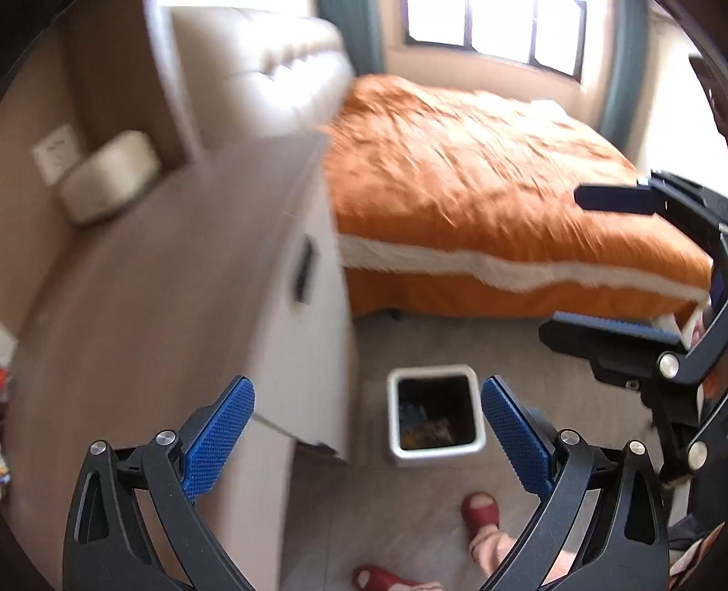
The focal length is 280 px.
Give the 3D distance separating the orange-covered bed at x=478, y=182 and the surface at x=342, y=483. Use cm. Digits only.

98

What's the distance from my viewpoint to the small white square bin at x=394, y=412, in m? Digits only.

0.58

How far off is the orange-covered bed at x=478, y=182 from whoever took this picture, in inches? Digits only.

28

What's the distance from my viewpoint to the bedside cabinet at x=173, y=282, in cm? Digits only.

17

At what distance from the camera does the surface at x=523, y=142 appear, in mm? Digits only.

943

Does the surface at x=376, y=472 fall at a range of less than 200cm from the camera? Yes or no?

Yes

